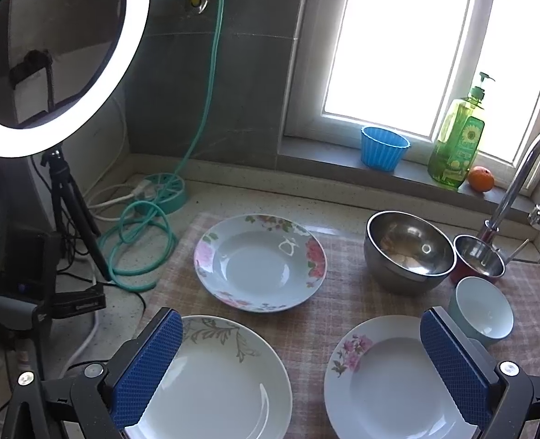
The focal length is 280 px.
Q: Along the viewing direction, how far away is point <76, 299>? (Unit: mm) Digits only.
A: 276
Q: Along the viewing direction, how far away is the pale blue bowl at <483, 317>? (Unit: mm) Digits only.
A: 312
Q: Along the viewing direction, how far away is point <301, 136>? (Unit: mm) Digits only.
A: 663
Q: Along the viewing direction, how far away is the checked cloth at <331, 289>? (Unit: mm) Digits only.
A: 382
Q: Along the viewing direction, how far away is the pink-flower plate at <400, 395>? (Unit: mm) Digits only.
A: 252
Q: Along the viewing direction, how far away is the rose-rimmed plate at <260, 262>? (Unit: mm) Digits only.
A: 411
